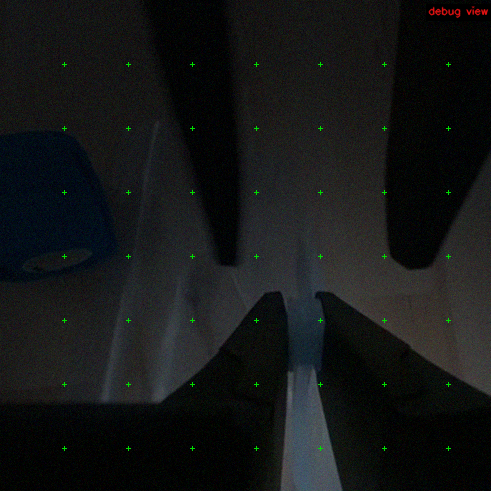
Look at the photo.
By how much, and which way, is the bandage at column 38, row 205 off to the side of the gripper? Left 9.7 cm.
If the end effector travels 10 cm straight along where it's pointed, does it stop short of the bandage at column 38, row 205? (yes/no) No.
